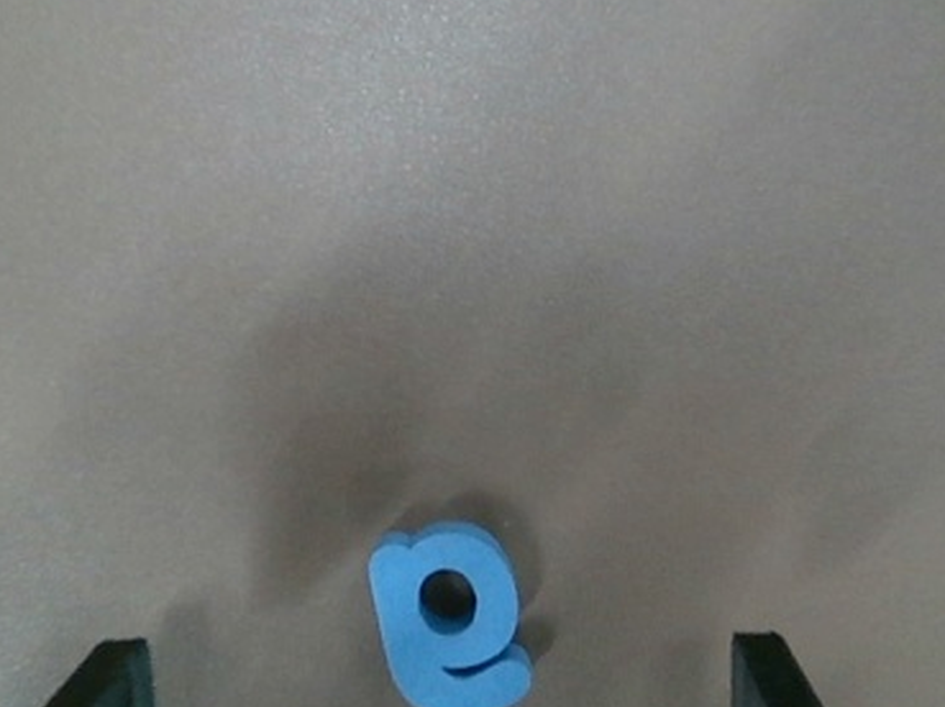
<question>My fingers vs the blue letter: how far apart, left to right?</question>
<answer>Right by 0.002 meters</answer>
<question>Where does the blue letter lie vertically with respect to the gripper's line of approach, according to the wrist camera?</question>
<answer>Down by 0.005 meters</answer>
